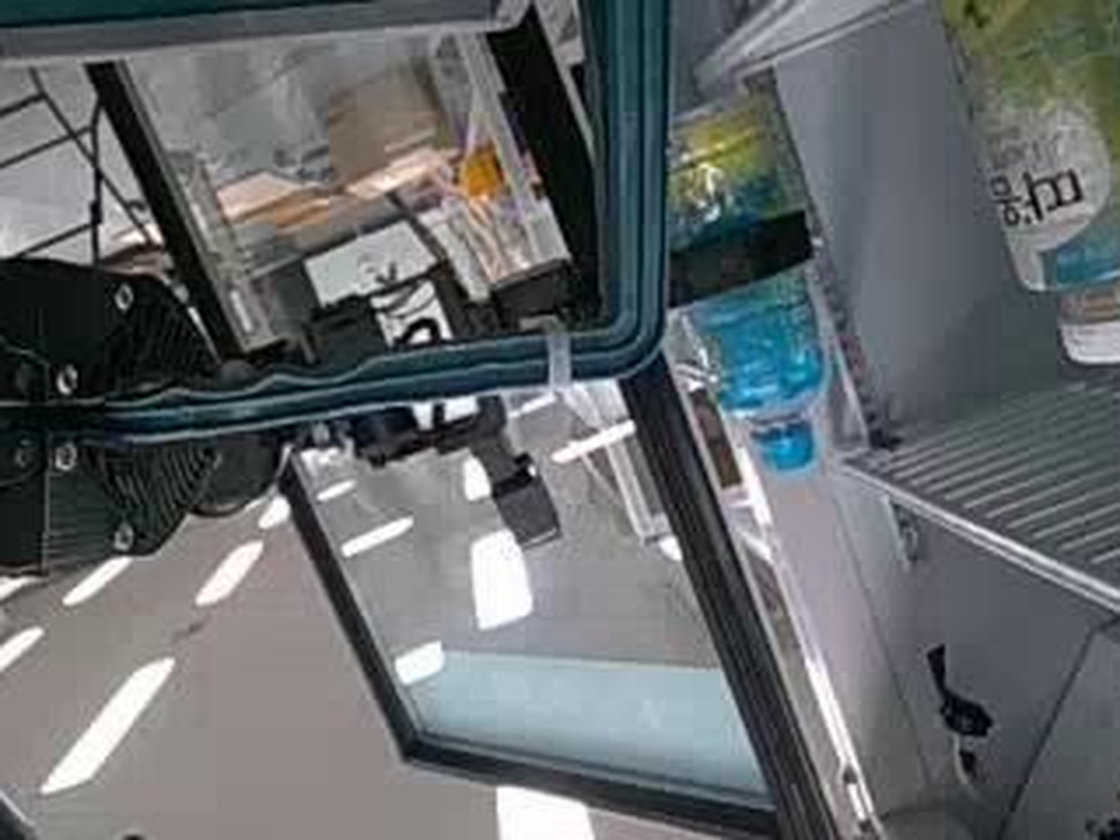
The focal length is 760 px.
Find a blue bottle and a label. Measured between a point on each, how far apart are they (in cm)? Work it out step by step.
Blue bottle: pixel (750, 323), depth: about 40.4 cm
Label: pixel (1076, 64), depth: about 25.5 cm
Offset in the image plane: about 8.8 cm
Depth offset = 40.4 - 25.5 = 14.9 cm
Distance = sqrt(offset in the image plane^2 + depth offset^2) = sqrt(8.8^2 + 14.9^2) = 17.3 cm
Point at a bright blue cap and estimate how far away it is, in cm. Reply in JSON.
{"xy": [785, 442], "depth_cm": 43.5}
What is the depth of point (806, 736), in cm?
60.5
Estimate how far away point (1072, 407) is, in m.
0.493
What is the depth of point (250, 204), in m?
0.856
